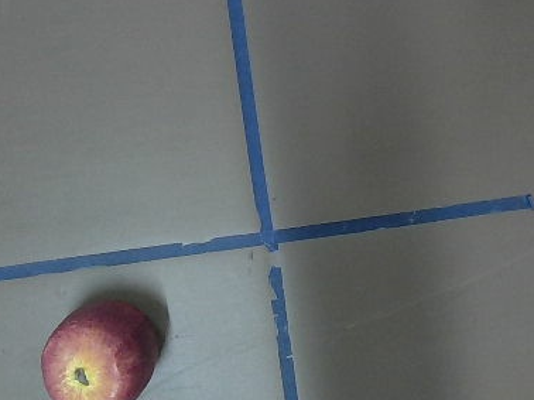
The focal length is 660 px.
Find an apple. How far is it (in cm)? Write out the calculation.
Pixel: (99, 358)
Endpoints: (63, 321), (138, 396)
Apparent size = sqrt((138 - 63)^2 + (396 - 321)^2) = 106 px
True size: about 7.0 cm
Depth = focal length * true size / apparent size = 660 * 7.0 / 106 = 43.6 cm
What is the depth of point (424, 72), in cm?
45.7
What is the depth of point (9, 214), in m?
0.476
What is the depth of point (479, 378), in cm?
49.4
